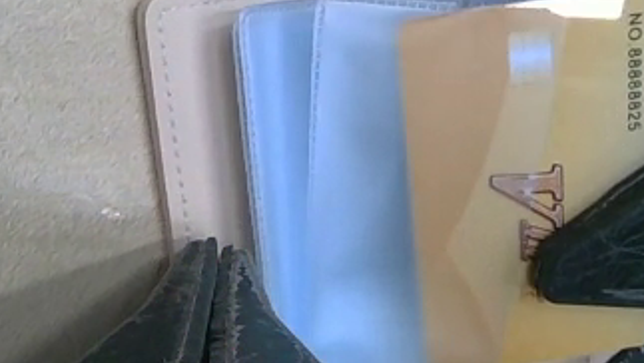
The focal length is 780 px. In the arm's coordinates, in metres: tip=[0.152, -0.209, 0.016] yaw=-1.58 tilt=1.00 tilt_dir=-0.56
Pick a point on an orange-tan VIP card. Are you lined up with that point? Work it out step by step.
Orange-tan VIP card: at (533, 98)
Where the gripper would land if lowered vertically: (197, 257)
Error right in the image ≈ 0.052 m
Error up in the image ≈ 0.031 m
Image right, in the arm's axes = (cos(yaw), sin(yaw)) = (cos(-1.58), sin(-1.58)) = (-0.009, -1.000)
Image up, in the arm's axes = (-sin(yaw), cos(yaw)) = (1.000, -0.009)
Move = error right * image right + error up * image up = 0.052 * (-0.009, -1.000) + 0.031 * (1.000, -0.009) = (0.031, -0.052) m
New position = tip + move = (0.152, -0.209) + (0.031, -0.052) = (0.183, -0.261) m
Distance to move = sqrt(0.031^2 + (-0.052)^2) = 0.061 m
Lined up (within 0.02 m)? 0.061 >= 0.02, so no
